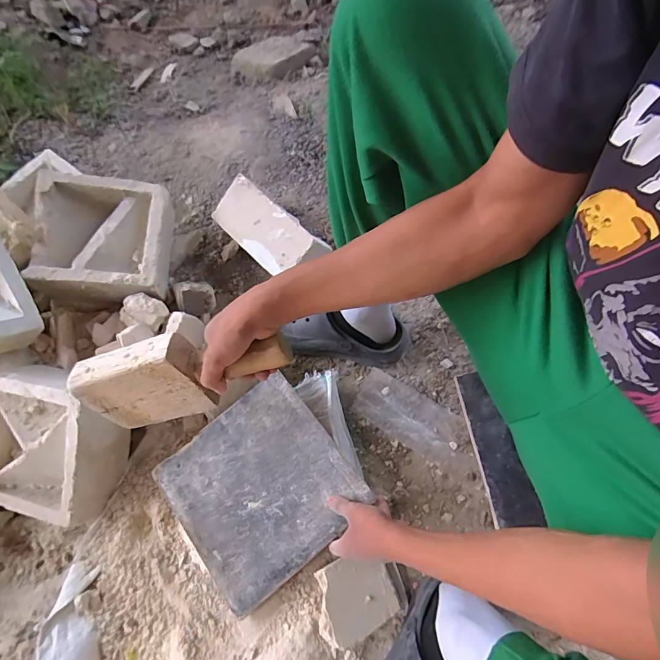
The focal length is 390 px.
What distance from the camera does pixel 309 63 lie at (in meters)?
1.250

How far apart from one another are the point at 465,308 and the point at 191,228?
0.627 metres

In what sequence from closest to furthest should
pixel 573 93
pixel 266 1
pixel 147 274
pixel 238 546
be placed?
1. pixel 573 93
2. pixel 238 546
3. pixel 147 274
4. pixel 266 1

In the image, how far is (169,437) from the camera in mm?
668

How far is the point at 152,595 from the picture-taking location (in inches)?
21.79

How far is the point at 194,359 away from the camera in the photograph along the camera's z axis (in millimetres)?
461

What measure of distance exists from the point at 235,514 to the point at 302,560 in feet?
0.376

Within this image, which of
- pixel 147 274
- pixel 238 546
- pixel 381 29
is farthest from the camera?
pixel 147 274

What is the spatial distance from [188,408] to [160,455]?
0.735 ft

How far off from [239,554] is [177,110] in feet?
3.734

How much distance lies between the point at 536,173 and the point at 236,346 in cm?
30.9

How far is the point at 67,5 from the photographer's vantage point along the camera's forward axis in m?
1.440

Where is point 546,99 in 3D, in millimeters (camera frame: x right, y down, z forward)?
(138, -145, 249)

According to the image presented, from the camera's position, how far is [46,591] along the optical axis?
22.96 inches

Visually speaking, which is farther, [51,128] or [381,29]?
[51,128]

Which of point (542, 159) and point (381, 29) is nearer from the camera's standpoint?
point (542, 159)

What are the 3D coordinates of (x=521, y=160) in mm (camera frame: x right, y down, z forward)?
(138, -121, 281)

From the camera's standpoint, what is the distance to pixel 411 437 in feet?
2.117

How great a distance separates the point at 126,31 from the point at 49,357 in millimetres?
1326

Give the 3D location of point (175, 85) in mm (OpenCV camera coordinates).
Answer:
(-489, -776, 1300)

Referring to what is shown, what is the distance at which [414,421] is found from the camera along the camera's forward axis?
0.651 meters

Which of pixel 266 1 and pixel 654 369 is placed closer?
pixel 654 369

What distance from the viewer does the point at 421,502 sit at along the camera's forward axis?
0.611 m
